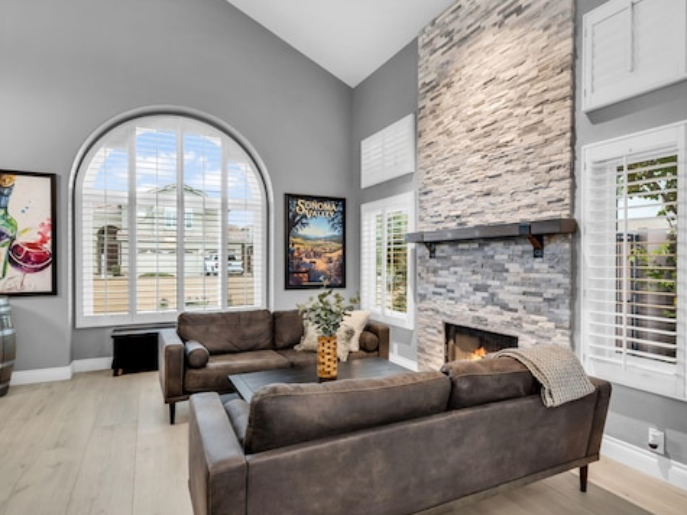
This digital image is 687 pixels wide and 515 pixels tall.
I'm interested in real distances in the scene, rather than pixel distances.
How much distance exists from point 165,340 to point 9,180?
9.00 ft

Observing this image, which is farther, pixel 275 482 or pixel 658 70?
pixel 658 70

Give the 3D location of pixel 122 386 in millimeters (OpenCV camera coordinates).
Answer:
(-2364, 1399, 4703)

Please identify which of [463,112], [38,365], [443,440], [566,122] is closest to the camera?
[443,440]

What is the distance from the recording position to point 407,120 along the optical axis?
5.07 m

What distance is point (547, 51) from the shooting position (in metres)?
3.23

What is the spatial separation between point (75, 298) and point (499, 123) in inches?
203

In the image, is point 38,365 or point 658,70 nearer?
point 658,70

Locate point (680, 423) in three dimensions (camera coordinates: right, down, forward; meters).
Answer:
(2.08, 1.02, 2.41)

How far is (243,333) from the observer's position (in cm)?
441

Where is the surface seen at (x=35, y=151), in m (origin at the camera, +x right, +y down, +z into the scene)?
(-3.39, -1.18, 4.94)

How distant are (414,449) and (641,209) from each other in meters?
2.19

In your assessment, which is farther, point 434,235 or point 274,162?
point 274,162

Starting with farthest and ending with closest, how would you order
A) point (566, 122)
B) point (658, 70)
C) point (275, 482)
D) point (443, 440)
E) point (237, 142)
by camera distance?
1. point (237, 142)
2. point (566, 122)
3. point (658, 70)
4. point (443, 440)
5. point (275, 482)

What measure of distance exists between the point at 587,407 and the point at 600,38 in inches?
99.4

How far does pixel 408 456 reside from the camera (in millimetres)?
1806

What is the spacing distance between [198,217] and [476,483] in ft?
16.0

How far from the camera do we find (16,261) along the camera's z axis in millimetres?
4820

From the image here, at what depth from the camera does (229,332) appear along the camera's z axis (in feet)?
14.3

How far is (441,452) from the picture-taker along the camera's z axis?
1.88 m

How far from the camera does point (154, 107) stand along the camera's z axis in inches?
214

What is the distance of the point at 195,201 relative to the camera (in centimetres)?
578

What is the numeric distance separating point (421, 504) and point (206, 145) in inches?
206
